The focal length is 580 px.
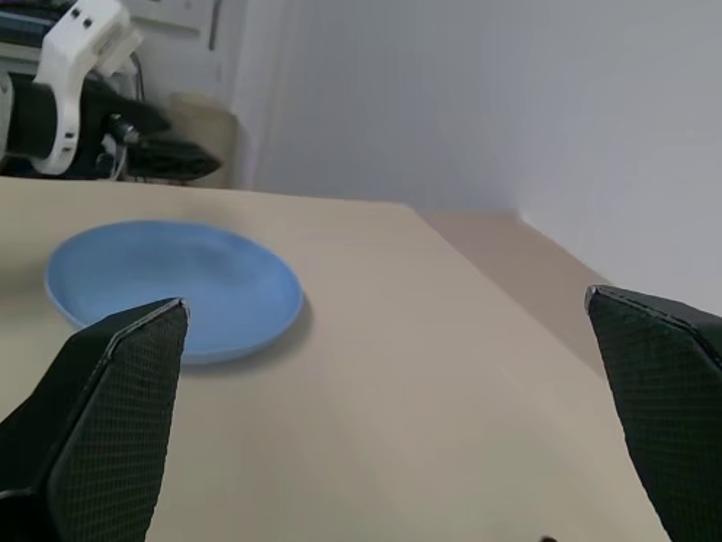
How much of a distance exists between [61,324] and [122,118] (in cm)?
15.0

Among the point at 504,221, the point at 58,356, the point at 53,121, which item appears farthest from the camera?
the point at 504,221

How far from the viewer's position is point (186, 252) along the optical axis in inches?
19.54

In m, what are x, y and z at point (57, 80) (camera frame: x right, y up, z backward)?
(-0.199, 0.125, -0.367)

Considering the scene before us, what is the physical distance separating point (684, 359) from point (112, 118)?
1.320 ft

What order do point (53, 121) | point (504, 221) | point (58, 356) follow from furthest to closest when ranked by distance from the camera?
1. point (504, 221)
2. point (53, 121)
3. point (58, 356)

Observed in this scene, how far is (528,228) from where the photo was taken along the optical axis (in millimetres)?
814

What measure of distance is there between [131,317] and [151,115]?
37.5 centimetres

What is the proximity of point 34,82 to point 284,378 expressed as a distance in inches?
10.16

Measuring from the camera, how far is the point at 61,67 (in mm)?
364

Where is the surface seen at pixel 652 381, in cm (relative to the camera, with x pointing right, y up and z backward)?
(4.2, -1.6, -8.3)

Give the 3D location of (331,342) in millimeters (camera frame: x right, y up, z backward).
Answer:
(-23, -56, -454)

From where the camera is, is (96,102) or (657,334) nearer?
(657,334)

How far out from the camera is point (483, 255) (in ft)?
2.296

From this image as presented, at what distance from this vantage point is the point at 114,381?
0.069 meters

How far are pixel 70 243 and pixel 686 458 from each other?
1.485 feet

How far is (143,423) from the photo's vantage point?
78 millimetres

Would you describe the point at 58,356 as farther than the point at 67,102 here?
No

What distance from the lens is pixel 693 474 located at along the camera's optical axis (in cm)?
7.4

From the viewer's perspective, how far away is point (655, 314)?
3.26 inches

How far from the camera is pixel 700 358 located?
0.238 feet

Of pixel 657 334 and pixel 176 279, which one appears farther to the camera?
pixel 176 279

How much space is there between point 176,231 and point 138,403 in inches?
17.74
